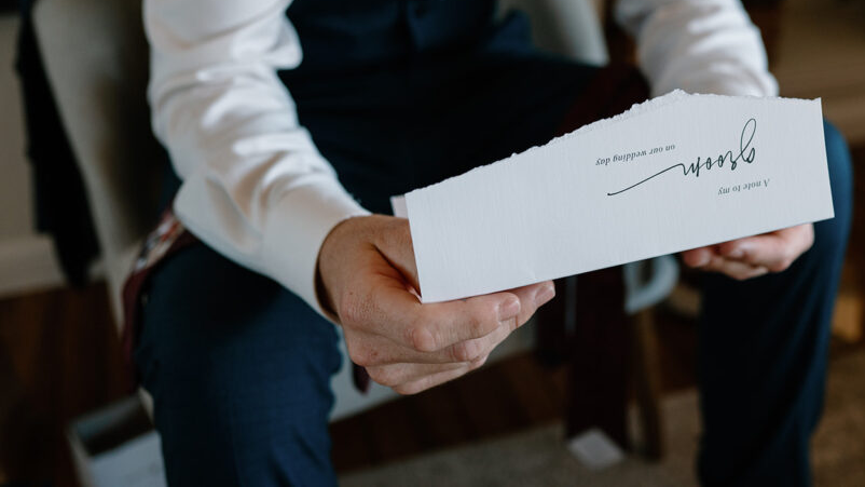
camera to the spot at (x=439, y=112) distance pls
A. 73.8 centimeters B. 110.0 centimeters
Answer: B
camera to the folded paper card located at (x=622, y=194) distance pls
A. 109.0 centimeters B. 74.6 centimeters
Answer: B
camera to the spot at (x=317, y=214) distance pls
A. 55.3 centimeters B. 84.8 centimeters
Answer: B
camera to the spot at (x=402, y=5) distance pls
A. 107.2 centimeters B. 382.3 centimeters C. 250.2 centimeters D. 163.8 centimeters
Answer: A
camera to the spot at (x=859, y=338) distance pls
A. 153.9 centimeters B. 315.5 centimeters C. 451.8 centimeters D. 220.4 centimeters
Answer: A
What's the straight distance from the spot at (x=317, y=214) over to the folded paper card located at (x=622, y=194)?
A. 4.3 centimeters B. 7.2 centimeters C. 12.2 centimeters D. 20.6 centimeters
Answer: D
